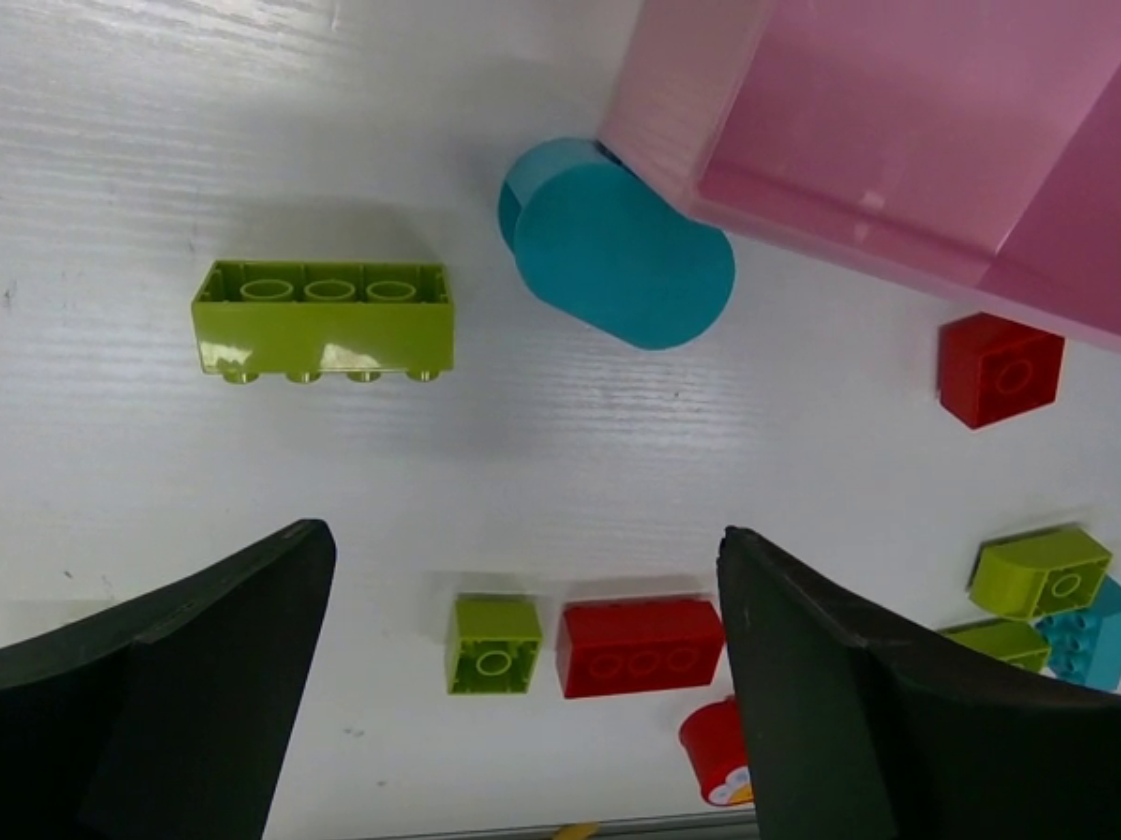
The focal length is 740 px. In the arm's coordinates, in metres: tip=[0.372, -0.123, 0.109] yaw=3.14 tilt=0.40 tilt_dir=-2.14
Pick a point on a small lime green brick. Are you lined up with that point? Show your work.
Small lime green brick: pixel (493, 645)
Going straight down, the gripper lands at: (461, 353)
Gap right in the image ~ 0.003 m
Gap up in the image ~ -0.112 m
Image right, in the arm's axes = (cos(yaw), sin(yaw)) = (cos(3.14), sin(3.14)) = (-1.000, 0.002)
Image up, in the arm's axes = (-sin(yaw), cos(yaw)) = (-0.002, -1.000)
Move = gap right * image right + gap up * image up = 0.003 * (-1.000, 0.002) + (-0.112) * (-0.002, -1.000) = (-0.003, 0.112) m
New position = tip + move = (0.372, -0.123) + (-0.003, 0.112) = (0.369, -0.011) m
Length of the move = sqrt((-0.003)**2 + 0.112**2) = 0.112 m
Lined up (within 0.02 m)? 0.112 >= 0.02, so no
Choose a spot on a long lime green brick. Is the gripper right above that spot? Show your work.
Long lime green brick: pixel (302, 319)
Going straight down, the gripper lands at: (461, 353)
Gap right in the image ~ -0.042 m
Gap up in the image ~ 0.026 m
Image right, in the arm's axes = (cos(yaw), sin(yaw)) = (cos(3.14), sin(3.14)) = (-1.000, 0.002)
Image up, in the arm's axes = (-sin(yaw), cos(yaw)) = (-0.002, -1.000)
Move = gap right * image right + gap up * image up = -0.042 * (-1.000, 0.002) + 0.026 * (-0.002, -1.000) = (0.042, -0.026) m
New position = tip + move = (0.372, -0.123) + (0.042, -0.026) = (0.414, -0.149) m
Length of the move = sqrt(0.042**2 + (-0.026)**2) = 0.049 m
Lined up (within 0.02 m)? 0.049 >= 0.02, so no
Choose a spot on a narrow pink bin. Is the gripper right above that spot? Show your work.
Narrow pink bin: pixel (947, 149)
Going straight down, the gripper lands at: (461, 353)
Gap right in the image ~ 0.149 m
Gap up in the image ~ 0.056 m
Image right, in the arm's axes = (cos(yaw), sin(yaw)) = (cos(3.14), sin(3.14)) = (-1.000, 0.002)
Image up, in the arm's axes = (-sin(yaw), cos(yaw)) = (-0.002, -1.000)
Move = gap right * image right + gap up * image up = 0.149 * (-1.000, 0.002) + 0.056 * (-0.002, -1.000) = (-0.149, -0.056) m
New position = tip + move = (0.372, -0.123) + (-0.149, -0.056) = (0.223, -0.179) m
Length of the move = sqrt((-0.149)**2 + (-0.056)**2) = 0.159 m
Lined up (within 0.02 m)? 0.159 >= 0.02, so no
